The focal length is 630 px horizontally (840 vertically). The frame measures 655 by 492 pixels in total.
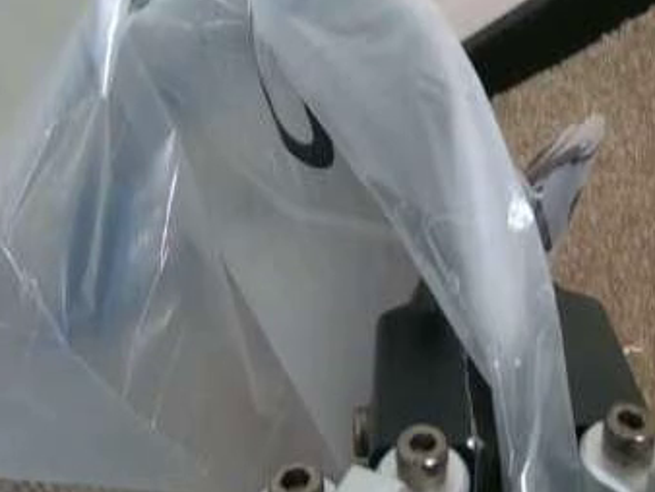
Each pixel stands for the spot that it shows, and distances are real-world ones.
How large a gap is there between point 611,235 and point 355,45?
1.119ft

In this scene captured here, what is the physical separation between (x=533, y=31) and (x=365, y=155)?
1.284 feet

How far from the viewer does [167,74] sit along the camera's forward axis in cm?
15.0

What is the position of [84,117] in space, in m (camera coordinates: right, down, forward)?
(-0.056, -0.022, 0.155)

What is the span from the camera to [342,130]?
0.12 metres

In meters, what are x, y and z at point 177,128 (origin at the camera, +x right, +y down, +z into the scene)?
(-0.034, -0.020, 0.154)

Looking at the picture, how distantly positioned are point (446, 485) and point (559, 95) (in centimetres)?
42.5

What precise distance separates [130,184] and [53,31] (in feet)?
1.37

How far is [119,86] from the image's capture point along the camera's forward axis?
153 millimetres

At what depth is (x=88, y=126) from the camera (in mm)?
156

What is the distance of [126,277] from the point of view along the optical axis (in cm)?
16.7

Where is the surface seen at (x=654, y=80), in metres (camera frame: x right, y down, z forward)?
(0.226, -0.087, 0.415)

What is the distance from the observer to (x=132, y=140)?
15.7 cm

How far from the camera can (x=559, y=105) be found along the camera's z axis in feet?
1.52

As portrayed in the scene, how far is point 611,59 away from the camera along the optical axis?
17.45 inches

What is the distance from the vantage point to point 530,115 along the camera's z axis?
479mm
